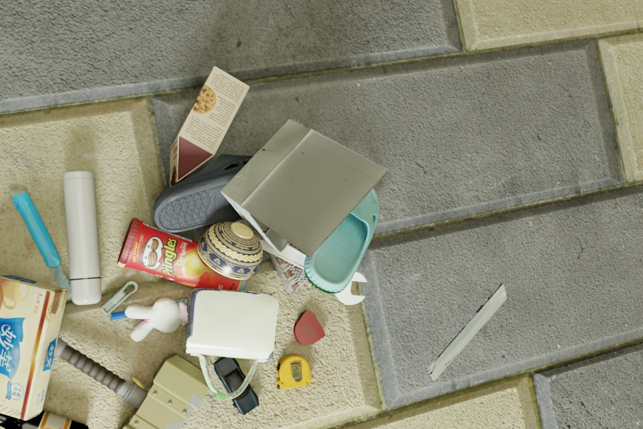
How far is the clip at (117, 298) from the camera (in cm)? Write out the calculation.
Edge pixels: (103, 313), (136, 282)
Physical size across the line of sight ≈ 7.7 cm
Size in the image = √((136 - 103)² + (313 - 282)²) = 45 px
Focal length ≈ 610 px
Distance = focal length · physical size / size in the image = 610 · 7.7 / 45 = 104.4 cm
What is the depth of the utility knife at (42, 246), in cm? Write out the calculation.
Edge pixels: (14, 189), (71, 294)
Physical size across the line of sight ≈ 20.3 cm
Size in the image = √((71 - 14)² + (294 - 189)²) = 119 px
Distance = focal length · physical size / size in the image = 610 · 20.3 / 119 = 104.1 cm
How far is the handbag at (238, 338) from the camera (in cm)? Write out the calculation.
Edge pixels: (231, 291), (231, 399)
Physical size across the line of sight ≈ 17.9 cm
Size in the image = 399 - 291 = 108 px
Distance = focal length · physical size / size in the image = 610 · 17.9 / 108 = 101.1 cm
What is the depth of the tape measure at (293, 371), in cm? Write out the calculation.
Edge pixels: (293, 354), (293, 387)
Physical size across the line of sight ≈ 6.1 cm
Size in the image = 387 - 354 = 33 px
Distance = focal length · physical size / size in the image = 610 · 6.1 / 33 = 112.8 cm
